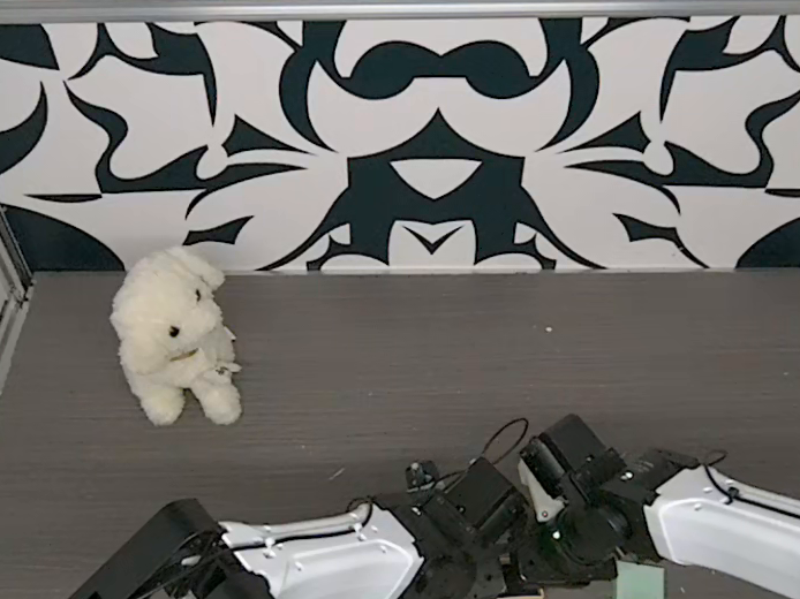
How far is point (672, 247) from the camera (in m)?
1.242
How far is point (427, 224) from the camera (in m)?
1.216
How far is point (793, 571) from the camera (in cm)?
54.9
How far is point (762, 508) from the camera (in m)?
0.585
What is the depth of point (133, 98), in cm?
105.7
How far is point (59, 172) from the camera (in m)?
1.136
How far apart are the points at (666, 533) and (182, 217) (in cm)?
80.8
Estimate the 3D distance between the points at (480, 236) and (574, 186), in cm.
14.9
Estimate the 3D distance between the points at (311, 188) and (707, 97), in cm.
50.7
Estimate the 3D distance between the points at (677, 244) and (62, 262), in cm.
87.8
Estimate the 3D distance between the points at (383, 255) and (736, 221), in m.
0.494
